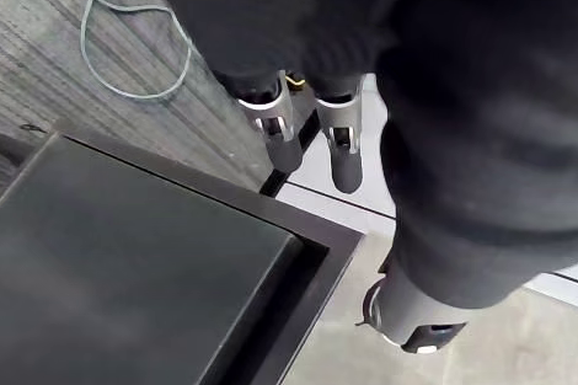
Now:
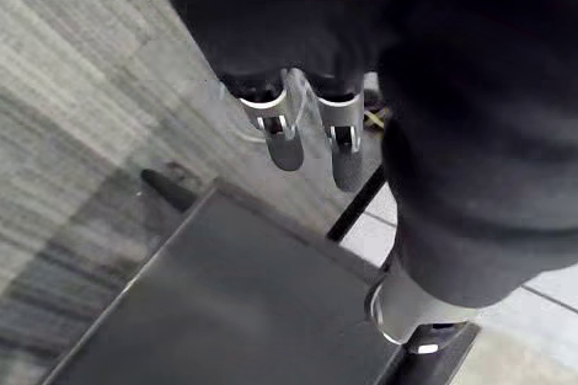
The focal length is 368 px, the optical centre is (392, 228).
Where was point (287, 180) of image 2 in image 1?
[184, 143]
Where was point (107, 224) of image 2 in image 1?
out of view
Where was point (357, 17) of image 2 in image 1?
on the gripper
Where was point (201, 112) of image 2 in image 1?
[58, 62]
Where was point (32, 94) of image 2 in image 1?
out of view
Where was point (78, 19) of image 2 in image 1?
out of view
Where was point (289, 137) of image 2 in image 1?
on the gripper
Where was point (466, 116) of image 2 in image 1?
on the gripper
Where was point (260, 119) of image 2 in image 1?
on the gripper
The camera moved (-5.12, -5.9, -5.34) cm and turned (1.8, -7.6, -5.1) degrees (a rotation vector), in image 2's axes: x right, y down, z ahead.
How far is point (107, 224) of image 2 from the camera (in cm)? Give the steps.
In image 1: out of view, so can't triangulate
Depth by eye: about 61.3 cm
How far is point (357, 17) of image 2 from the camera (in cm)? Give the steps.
In image 1: it moves with the camera, so can't triangulate
Depth by eye: about 7.4 cm
